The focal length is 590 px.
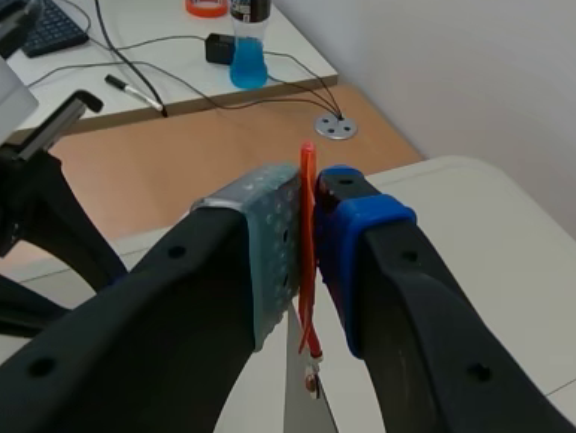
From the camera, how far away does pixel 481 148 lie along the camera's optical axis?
836 millimetres

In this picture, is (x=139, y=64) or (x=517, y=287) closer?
(x=517, y=287)

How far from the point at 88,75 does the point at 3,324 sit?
0.905 m

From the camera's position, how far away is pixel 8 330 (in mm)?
250

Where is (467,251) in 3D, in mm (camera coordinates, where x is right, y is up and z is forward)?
(167, -33, 532)

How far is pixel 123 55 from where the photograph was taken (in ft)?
3.688

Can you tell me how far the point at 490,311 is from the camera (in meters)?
0.486

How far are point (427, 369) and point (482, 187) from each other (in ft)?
1.845

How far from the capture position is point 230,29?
1226 mm

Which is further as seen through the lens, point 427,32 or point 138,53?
point 138,53

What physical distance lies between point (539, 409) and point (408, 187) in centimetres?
53.8

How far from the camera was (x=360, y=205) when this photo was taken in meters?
0.105

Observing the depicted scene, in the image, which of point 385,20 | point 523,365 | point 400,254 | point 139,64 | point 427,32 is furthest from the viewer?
point 139,64

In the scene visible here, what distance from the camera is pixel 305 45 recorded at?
1191 millimetres

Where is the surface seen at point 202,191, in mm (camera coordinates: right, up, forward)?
(-124, 37, 886)

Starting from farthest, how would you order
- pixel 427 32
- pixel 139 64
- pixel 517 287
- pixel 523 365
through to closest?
1. pixel 139 64
2. pixel 427 32
3. pixel 517 287
4. pixel 523 365

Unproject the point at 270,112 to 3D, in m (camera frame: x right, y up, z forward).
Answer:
(-0.029, 0.184, 1.038)

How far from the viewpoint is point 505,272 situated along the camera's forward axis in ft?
1.694

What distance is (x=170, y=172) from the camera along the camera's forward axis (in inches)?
35.92

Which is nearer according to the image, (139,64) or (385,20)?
(385,20)

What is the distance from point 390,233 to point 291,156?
865mm

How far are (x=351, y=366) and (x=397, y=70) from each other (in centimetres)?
65.4

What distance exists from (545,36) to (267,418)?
54.6cm
